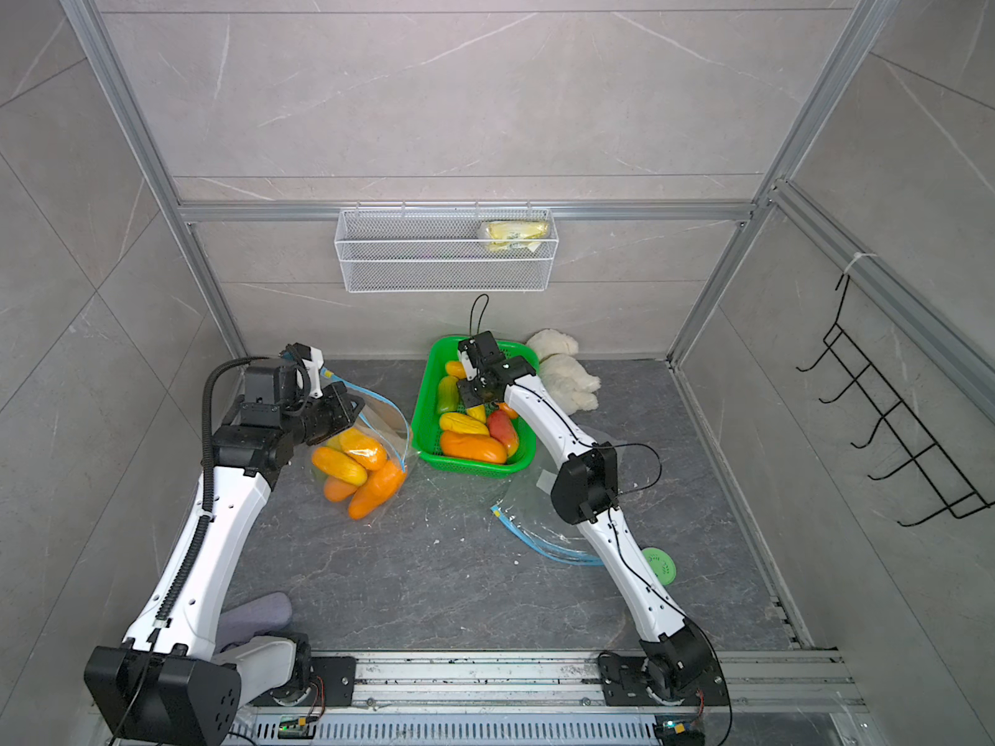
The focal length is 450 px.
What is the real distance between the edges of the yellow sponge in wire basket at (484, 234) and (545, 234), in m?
0.116
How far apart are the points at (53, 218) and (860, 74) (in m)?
1.275
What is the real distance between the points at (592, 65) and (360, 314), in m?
0.703
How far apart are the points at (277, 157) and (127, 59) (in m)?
0.259
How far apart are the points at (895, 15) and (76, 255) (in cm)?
129.6
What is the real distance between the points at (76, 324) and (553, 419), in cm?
76.8
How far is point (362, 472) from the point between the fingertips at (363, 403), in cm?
18.6
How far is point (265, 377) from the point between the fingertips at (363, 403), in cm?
23.0
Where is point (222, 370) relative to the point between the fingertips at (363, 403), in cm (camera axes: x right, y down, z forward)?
-15.7, -4.4, -16.4
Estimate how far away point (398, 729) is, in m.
0.713
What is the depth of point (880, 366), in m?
0.711
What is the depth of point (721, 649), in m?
0.795
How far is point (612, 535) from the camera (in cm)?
71.4
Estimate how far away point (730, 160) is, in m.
0.876
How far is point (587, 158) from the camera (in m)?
0.871
